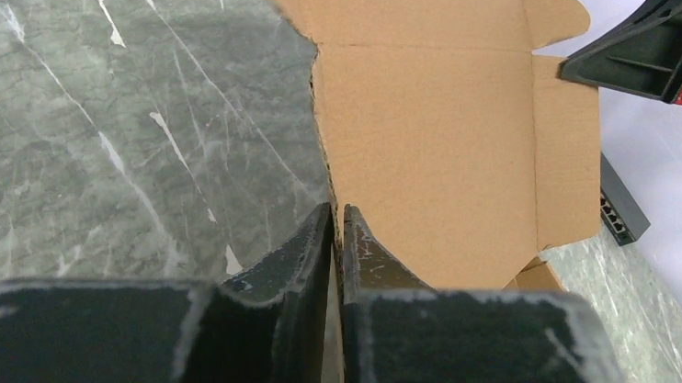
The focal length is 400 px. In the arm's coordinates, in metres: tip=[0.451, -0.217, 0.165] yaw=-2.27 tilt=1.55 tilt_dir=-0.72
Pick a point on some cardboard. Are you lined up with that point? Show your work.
Cardboard: at (460, 134)
Going straight down, the gripper lands at: (223, 313)
Offset right in the image ~ 0.097 m
Offset up in the image ~ 0.097 m
Image right, in the arm's axes = (cos(yaw), sin(yaw)) = (cos(-2.27), sin(-2.27)) = (-0.644, -0.765)
Image up, in the arm's axes = (-sin(yaw), cos(yaw)) = (0.765, -0.644)
Move = offset right * image right + offset up * image up = 0.097 * (-0.644, -0.765) + 0.097 * (0.765, -0.644) = (0.012, -0.137) m
New position = tip + move = (0.451, -0.217) + (0.012, -0.137) = (0.463, -0.354) m
Distance to move = sqrt(0.012**2 + (-0.137)**2) = 0.138 m
Lined up (within 0.02 m)? 0.138 >= 0.02, so no
